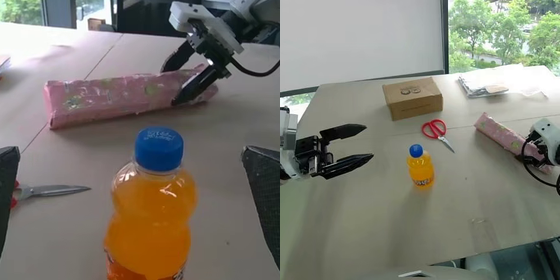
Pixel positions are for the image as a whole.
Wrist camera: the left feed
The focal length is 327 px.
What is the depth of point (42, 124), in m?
0.488
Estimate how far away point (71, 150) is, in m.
0.437
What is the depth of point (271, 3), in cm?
38.4
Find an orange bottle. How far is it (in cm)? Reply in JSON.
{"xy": [149, 222], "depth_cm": 19.0}
